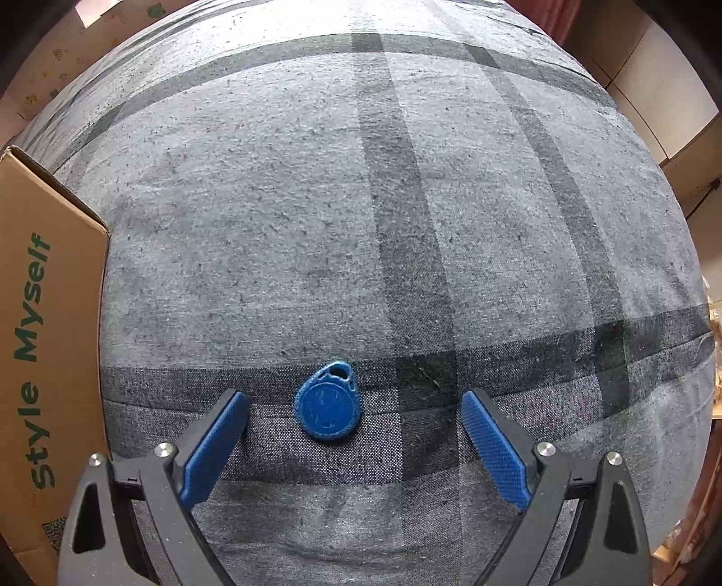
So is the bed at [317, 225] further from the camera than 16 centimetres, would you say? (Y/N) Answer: N
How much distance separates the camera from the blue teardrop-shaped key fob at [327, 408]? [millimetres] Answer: 105 millimetres
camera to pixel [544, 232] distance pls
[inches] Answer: 5 inches
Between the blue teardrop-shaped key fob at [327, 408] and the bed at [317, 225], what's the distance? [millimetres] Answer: 81 millimetres
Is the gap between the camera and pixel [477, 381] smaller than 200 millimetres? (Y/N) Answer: Y
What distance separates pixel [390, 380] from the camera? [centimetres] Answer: 11 centimetres
